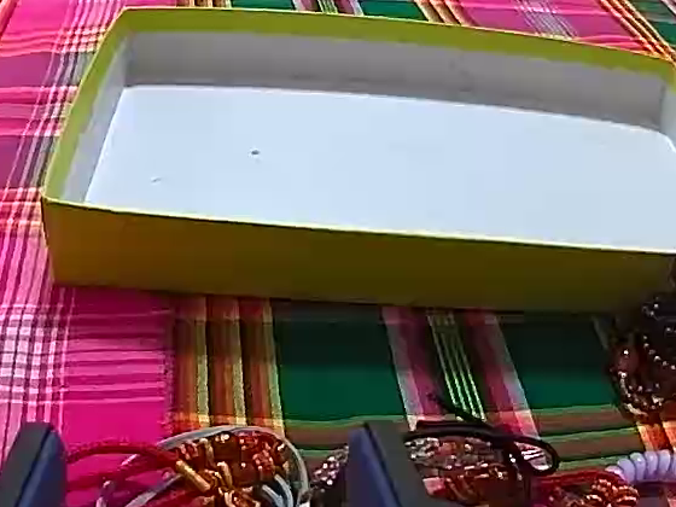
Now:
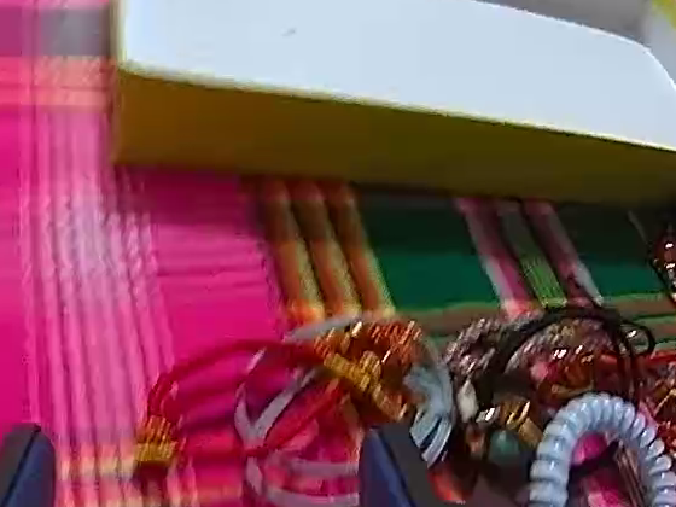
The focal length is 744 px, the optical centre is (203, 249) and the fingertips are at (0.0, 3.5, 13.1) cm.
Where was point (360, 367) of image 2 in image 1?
[213, 475]
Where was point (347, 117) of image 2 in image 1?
[268, 240]
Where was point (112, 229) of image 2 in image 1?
[37, 341]
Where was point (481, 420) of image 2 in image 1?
out of view
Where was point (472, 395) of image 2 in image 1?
out of view
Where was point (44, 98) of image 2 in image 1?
[14, 221]
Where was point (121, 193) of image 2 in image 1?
[53, 310]
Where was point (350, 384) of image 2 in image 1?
[207, 489]
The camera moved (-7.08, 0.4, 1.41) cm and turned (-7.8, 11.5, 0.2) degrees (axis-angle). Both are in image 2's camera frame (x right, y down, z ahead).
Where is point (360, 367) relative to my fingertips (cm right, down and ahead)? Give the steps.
Same point in image 1: (213, 475)
Lens distortion: small
With the camera's turn undone = (213, 475) rotated by (7.8, -11.5, -0.2) degrees = (64, 371)
Disparity in x = 64 - 360 = -296 px
Pixels from centre = 64 - 203 = -139 px
Depth = (focal length * move right - pixels from centre * move ahead) / disparity = (744 * (-7.08) - (-139) * 1.41) / (-296) = (-5267.52 - (-195.99)) / (-296) = -5071.53 / (-296) = 17.1 cm
Right of the camera = (x - centre x) * depth / focal length = (360 - 203) * 17.1 / 744 = 3.6 cm
Down from the camera = (y - centre y) * depth / focal length = (367 - 249) * 17.1 / 744 = 2.7 cm
From the fingertips = (right, down, depth) - fingertips = (3.6, 2.7, 17.1) - (0.0, 3.5, 13.1) = (3.6, -0.8, 4.0) cm
Between the fingers? no
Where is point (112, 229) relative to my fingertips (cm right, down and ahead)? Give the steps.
Same point in image 1: (37, 341)
Lens distortion: small
With the camera's turn undone = (37, 341) rotated by (7.8, -11.5, -0.2) degrees = (-127, 243)
Disparity in x = -127 - 112 = -239 px
Pixels from centre = -127 - 203 = -330 px
Depth = (focal length * move right - pixels from centre * move ahead) / disparity = (744 * (-7.08) - (-330) * 1.41) / (-239) = (-5267.52 - (-465.3)) / (-239) = -4802.22 / (-239) = 20.1 cm
Right of the camera = (x - centre x) * depth / focal length = (112 - 203) * 20.1 / 744 = -2.5 cm
Down from the camera = (y - centre y) * depth / focal length = (229 - 249) * 20.1 / 744 = -0.5 cm
From the fingertips = (right, down, depth) - fingertips = (-2.5, -0.5, 20.1) - (0.0, 3.5, 13.1) = (-2.5, -4.0, 7.0) cm
Between the fingers? no
